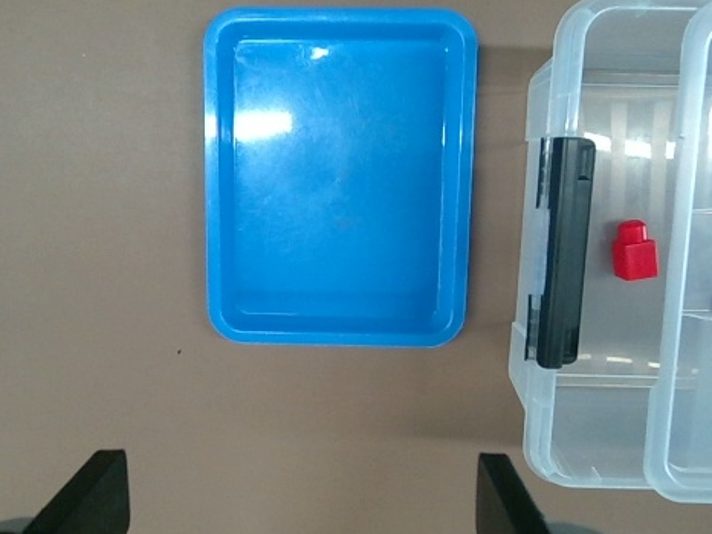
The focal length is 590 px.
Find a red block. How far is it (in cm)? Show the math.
Position in the image: (634, 250)
Edge pixels: (635, 220), (635, 279)
Apparent span = 279 - 220 = 59 px
True span ≈ 6.0 cm
Depth = focal length * true span / apparent span = 590 * 6.0 / 59 = 60.0 cm
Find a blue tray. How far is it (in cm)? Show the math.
Position in the image: (339, 109)
Edge pixels: (340, 9), (340, 344)
Apparent span = 344 - 9 = 335 px
True span ≈ 33.2 cm
Depth = focal length * true span / apparent span = 590 * 33.2 / 335 = 58.5 cm
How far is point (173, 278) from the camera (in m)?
0.64
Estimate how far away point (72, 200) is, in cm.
62.5
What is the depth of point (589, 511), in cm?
67.1
